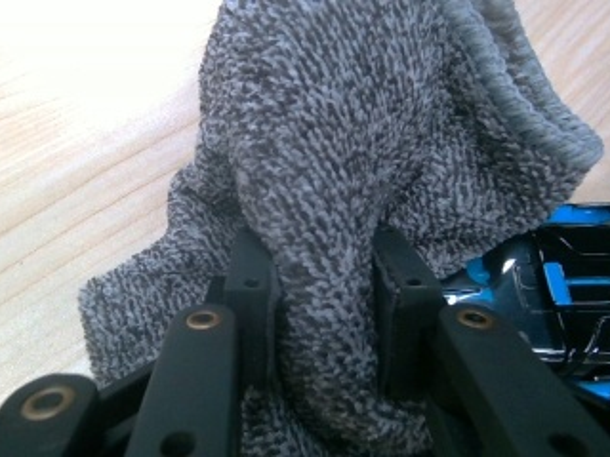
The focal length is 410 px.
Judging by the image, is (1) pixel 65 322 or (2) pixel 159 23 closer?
(1) pixel 65 322

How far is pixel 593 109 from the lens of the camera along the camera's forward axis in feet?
0.637

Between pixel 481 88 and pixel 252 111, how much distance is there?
0.050m

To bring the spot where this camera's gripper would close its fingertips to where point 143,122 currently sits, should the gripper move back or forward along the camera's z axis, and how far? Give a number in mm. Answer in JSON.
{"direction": "forward", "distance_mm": 42}

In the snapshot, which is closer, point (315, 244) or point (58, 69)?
point (315, 244)

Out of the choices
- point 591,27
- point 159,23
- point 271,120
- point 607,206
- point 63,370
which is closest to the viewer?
point 271,120

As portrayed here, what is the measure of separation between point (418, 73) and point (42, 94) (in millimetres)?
145

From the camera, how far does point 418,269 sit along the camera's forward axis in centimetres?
7.8

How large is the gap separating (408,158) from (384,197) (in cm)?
1.0

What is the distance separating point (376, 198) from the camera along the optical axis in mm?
85

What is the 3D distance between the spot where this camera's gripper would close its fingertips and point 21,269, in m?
0.092

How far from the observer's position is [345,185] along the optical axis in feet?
0.263

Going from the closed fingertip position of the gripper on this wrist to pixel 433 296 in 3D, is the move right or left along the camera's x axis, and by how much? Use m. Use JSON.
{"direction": "right", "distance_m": 0.020}

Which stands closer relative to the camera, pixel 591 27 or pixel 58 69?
pixel 58 69

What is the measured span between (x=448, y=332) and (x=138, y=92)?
0.149 metres

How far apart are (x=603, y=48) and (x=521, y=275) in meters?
0.181

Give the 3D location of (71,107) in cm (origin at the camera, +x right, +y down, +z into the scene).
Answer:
(-9.1, -4.7, 15.3)

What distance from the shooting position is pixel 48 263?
0.125m

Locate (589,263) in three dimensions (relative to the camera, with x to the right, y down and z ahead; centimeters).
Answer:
(7.5, 0.9, 11.3)

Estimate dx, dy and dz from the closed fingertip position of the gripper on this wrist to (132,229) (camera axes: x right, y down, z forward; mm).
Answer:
(-60, -6, 22)

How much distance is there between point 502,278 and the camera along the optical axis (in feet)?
0.324

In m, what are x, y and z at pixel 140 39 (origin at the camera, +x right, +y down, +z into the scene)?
(-0.072, -0.083, 0.174)

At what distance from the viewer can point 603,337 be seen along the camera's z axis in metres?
0.104

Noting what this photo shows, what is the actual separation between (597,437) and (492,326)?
2.1 centimetres

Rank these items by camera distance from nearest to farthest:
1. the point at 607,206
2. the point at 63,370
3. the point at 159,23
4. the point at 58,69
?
the point at 63,370 < the point at 607,206 < the point at 58,69 < the point at 159,23

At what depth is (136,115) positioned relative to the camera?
0.511ft

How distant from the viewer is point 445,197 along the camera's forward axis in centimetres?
9.6
